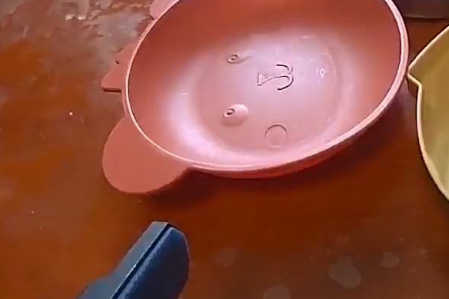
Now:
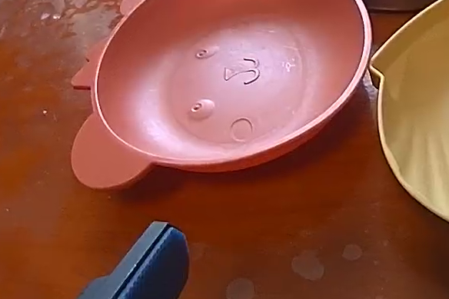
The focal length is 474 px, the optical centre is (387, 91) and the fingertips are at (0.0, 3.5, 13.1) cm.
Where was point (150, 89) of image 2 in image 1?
[181, 93]
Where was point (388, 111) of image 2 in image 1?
[427, 120]
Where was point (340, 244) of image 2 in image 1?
[376, 252]
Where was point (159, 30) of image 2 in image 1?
[190, 33]
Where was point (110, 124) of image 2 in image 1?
[142, 128]
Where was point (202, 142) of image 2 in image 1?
[236, 148]
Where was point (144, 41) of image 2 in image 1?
[175, 44]
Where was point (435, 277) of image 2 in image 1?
out of view
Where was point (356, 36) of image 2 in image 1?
[392, 43]
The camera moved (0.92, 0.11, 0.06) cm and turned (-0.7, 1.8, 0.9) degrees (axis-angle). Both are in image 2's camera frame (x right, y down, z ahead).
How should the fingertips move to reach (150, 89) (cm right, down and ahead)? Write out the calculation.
Match in image 1: (181, 93)
Lens distortion: too large to triangulate
Depth by eye ≈ 21.3 cm
Right of the camera ≈ -11.7 cm
Down from the camera ≈ -0.1 cm
From the fingertips = (right, down, depth) - fingertips = (-11.7, -0.1, 21.3) - (0.0, 3.5, 13.1) = (-11.7, -3.6, 8.2) cm
Between the fingers? no
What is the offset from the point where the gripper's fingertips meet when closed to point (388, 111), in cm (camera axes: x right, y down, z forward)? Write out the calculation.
Match in image 1: (427, 120)
Lens distortion: small
With the camera's turn undone = (427, 120) rotated by (0.7, -1.8, -0.9) degrees = (412, 114)
Shift in x = 412 - 388 = 24 px
Pixels from centre = 412 - 387 = 25 px
Depth = (focal length · move right - pixels from centre · move ahead) / shift = (474 · 0.92 - 25 · 0.06) / 24 = (436.08 - 1.5) / 24 = 434.58 / 24 = 18.1 cm
Right of the camera = (x - centre x) · depth / focal length = (388 - 387) · 18.1 / 474 = 0.0 cm
Down from the camera = (y - centre y) · depth / focal length = (111 - 91) · 18.1 / 474 = 0.8 cm
From the fingertips = (right, down, depth) - fingertips = (0.0, 0.8, 18.1) - (0.0, 3.5, 13.1) = (0.0, -2.7, 5.0) cm
Between the fingers? no
